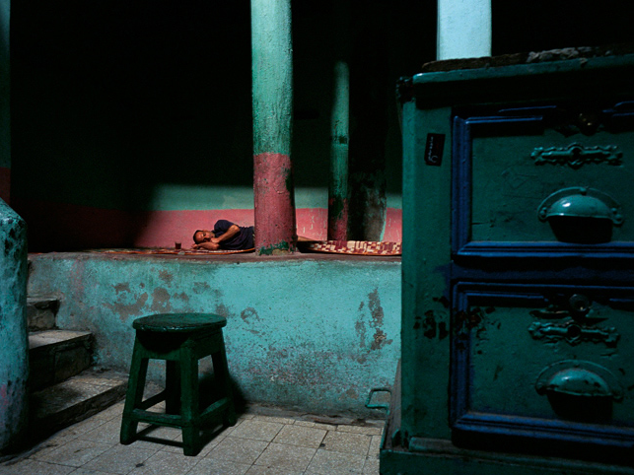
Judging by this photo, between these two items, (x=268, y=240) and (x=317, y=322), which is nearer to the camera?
(x=317, y=322)

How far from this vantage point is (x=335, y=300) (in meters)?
2.55

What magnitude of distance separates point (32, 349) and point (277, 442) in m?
1.60

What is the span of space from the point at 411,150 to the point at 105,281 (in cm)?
270

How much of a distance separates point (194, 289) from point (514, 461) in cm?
224

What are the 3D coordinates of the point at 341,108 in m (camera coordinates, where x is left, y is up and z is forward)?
(-0.31, 1.63, 5.26)

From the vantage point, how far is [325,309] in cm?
256

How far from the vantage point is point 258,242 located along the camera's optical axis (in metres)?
3.05

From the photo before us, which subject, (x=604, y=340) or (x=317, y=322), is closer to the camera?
(x=604, y=340)

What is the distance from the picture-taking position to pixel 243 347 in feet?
8.91

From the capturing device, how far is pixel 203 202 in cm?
651

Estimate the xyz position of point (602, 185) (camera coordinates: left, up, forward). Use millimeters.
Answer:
(-636, 115, 929)

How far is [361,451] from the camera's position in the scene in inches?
85.5

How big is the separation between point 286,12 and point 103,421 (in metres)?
3.10

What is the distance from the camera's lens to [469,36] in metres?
2.52

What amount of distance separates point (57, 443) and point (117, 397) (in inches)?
22.9

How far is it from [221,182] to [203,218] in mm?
618

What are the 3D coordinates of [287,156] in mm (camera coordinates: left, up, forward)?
(224, 614, 3144)

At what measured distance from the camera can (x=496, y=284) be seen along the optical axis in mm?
981

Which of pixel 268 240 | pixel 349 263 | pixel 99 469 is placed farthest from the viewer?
pixel 268 240

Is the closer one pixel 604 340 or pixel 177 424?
pixel 604 340

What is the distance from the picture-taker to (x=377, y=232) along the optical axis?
19.7 feet

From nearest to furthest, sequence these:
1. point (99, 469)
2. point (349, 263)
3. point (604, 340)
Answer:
1. point (604, 340)
2. point (99, 469)
3. point (349, 263)
